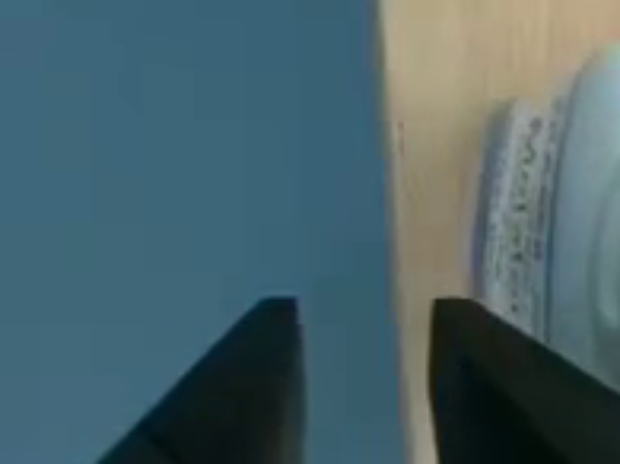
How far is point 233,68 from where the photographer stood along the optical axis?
31.0cm

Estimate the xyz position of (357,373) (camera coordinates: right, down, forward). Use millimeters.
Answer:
(14, 42, 312)

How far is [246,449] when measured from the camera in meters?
0.07

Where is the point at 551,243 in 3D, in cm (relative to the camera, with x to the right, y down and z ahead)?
(2.4, 0.1, 10.5)

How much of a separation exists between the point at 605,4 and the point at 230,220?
0.543ft

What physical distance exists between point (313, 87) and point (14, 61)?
0.09 metres

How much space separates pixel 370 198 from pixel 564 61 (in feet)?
0.49

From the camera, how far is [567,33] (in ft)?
0.54

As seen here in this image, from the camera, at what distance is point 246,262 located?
31.1 cm

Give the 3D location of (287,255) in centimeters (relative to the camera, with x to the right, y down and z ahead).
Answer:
(-0.7, 0.7, 31.1)

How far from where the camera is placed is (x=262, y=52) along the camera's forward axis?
0.31 metres

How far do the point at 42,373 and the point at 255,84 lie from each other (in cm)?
10.8

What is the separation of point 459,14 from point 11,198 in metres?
0.18

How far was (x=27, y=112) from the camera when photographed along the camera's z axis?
309 millimetres

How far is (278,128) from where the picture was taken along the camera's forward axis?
31.1cm

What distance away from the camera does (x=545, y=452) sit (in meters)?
0.07

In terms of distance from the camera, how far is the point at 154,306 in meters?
0.31

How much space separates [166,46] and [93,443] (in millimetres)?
121
